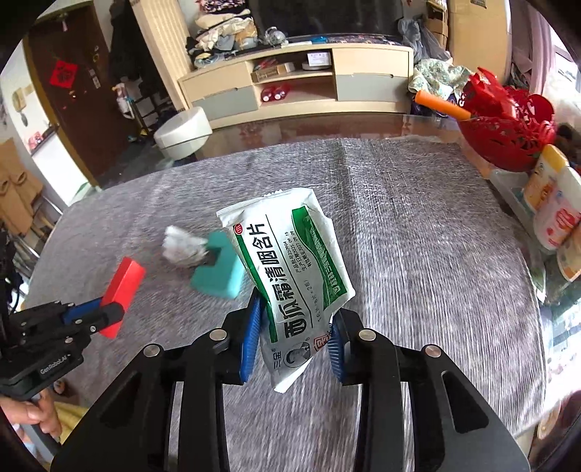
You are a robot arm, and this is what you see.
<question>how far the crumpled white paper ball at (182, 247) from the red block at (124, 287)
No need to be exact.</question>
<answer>3 inches</answer>
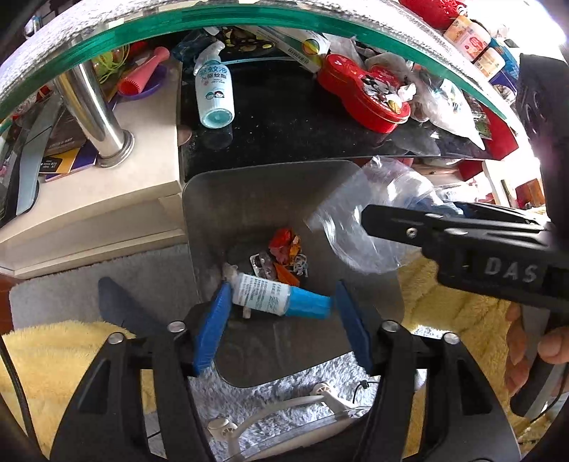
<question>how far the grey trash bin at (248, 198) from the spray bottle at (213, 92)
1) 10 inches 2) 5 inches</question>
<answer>2</answer>
